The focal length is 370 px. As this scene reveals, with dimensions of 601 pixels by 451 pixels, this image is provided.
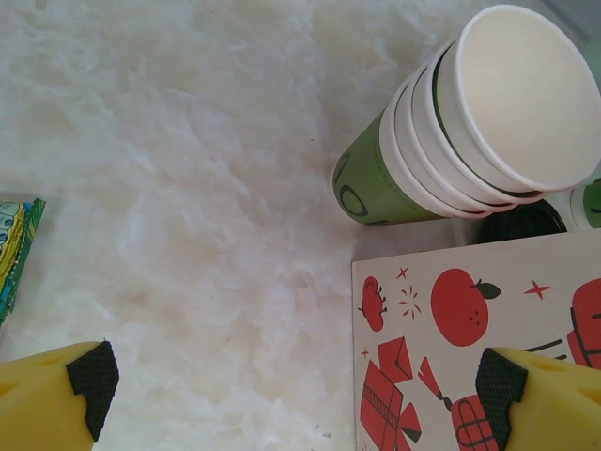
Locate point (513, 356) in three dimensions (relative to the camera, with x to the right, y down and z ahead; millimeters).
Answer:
(50, 29, 83)

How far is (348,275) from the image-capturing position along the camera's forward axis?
28.9 cm

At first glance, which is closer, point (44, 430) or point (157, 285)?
point (44, 430)

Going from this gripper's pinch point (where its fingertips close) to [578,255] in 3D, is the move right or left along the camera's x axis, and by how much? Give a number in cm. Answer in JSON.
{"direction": "right", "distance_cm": 10.3}

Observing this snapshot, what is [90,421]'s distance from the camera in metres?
0.085

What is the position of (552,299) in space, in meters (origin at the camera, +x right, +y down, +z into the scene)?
(0.098, 0.027, 0.139)

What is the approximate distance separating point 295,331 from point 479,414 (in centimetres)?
13.2

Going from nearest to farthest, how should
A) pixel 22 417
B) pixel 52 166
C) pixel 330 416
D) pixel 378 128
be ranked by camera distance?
pixel 22 417
pixel 378 128
pixel 52 166
pixel 330 416

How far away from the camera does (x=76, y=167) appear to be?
0.782 ft

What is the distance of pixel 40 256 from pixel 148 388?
10.5 centimetres

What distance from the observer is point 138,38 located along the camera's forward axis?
267mm

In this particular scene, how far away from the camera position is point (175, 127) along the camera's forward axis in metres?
0.264

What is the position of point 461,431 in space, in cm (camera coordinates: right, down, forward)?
(7.9, 9.5, 17.2)

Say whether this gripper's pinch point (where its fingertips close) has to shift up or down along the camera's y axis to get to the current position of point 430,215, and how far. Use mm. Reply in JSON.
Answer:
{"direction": "up", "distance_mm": 42}

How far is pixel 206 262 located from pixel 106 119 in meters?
0.119

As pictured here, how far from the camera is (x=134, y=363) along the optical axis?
0.229m

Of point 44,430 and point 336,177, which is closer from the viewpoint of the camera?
point 44,430

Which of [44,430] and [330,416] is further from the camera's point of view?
[330,416]

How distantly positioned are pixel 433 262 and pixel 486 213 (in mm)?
39

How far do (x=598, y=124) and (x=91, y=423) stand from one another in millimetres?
232

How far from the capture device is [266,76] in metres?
0.296

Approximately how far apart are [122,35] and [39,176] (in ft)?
0.385

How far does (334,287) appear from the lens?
0.283 m

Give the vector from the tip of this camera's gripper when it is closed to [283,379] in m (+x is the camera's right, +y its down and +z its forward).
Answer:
(-0.009, 0.071, 0.164)

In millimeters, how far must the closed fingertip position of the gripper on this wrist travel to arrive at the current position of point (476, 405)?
118

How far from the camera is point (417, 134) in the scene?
6.87 inches

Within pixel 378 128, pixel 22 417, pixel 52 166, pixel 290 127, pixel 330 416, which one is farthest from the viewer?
pixel 290 127
